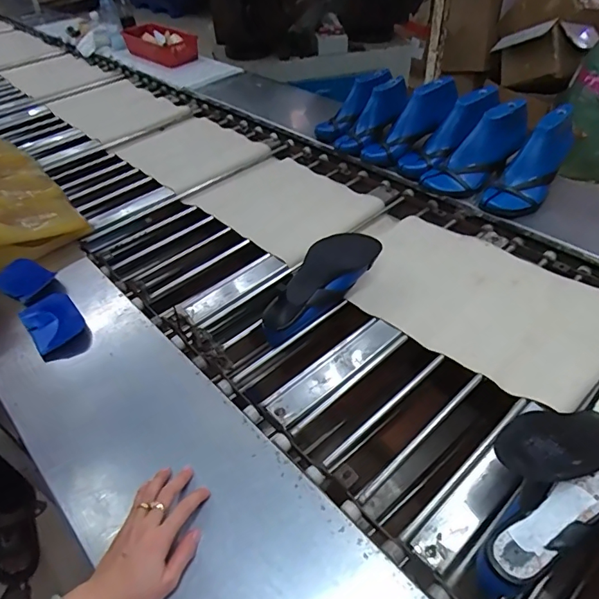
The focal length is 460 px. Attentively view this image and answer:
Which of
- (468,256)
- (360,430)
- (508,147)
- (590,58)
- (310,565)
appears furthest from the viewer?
(590,58)

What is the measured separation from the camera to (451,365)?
716 mm

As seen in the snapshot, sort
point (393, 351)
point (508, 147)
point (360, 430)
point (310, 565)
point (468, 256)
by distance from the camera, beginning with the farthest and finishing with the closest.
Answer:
point (508, 147), point (468, 256), point (393, 351), point (360, 430), point (310, 565)

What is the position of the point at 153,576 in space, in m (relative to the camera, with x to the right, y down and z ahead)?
(-0.150, 0.285, 0.471)

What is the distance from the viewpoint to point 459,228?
960 mm

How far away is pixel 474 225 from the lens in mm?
952

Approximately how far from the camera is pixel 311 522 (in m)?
0.524

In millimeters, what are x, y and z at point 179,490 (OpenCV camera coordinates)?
(-141, 224, 537)

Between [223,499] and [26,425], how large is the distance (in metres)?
0.330

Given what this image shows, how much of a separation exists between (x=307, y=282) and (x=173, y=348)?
0.244m

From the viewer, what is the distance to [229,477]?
57.2 centimetres

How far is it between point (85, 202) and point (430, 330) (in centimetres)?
89.3

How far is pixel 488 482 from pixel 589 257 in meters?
0.535

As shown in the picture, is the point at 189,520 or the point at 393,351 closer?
the point at 189,520

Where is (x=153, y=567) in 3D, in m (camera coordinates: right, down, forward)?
(-0.151, 0.278, 0.475)

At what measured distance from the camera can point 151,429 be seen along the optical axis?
654 mm

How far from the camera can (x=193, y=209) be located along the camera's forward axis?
106.6cm

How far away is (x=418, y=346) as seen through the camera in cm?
74.3

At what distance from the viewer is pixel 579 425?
21.84 inches

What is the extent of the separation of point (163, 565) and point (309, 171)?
36.89 inches

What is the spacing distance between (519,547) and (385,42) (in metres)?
2.265

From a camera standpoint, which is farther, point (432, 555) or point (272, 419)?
point (272, 419)

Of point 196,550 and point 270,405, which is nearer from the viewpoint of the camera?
point 196,550
